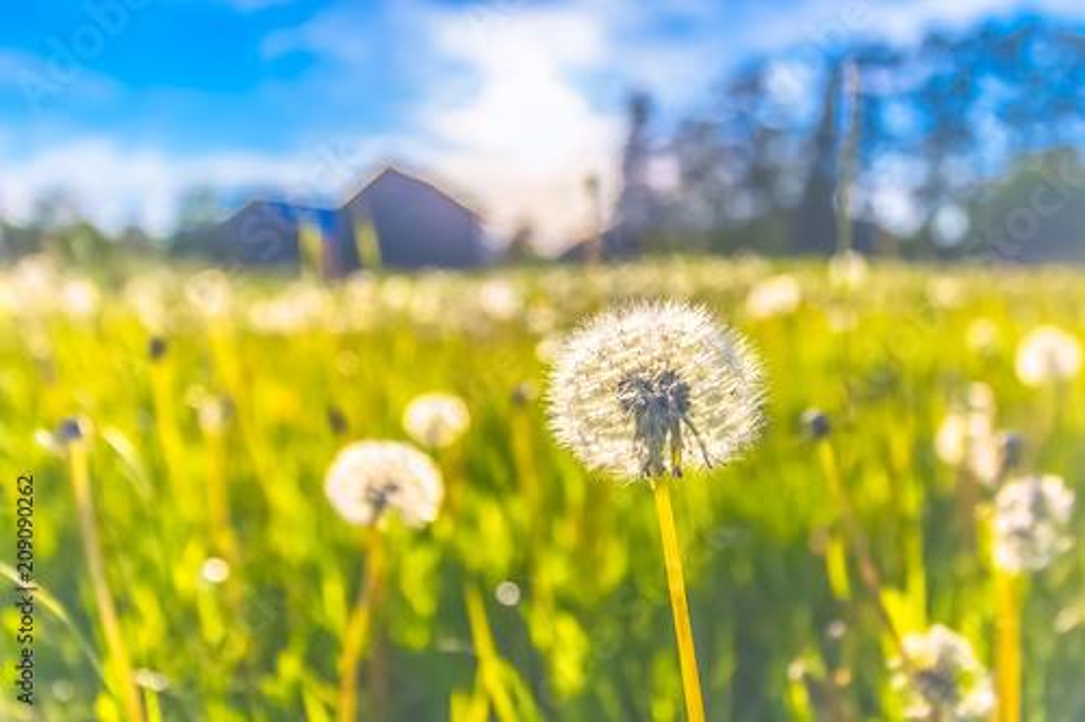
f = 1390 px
the dandelion stem at (860, 547) depth value (centimetres): 54.8
greater camera distance (the point at (621, 350), the point at (168, 551)): point at (168, 551)
the point at (343, 482) camera distance (centimetres): 61.6
